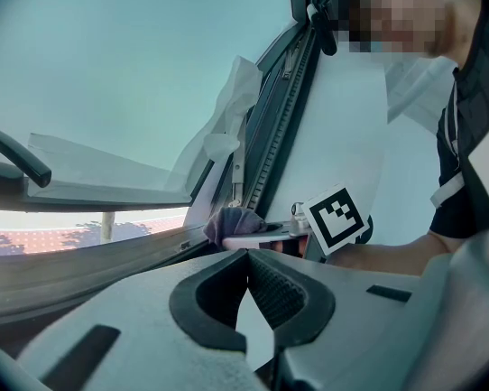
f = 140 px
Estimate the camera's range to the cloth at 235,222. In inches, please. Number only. 8.1
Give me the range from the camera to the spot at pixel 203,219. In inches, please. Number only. 15.6
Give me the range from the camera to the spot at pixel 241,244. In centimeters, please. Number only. 18.0
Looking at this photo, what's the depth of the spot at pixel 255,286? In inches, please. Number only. 3.8
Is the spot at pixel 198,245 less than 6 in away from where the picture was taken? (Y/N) N
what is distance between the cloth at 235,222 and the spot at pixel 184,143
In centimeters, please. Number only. 20.9
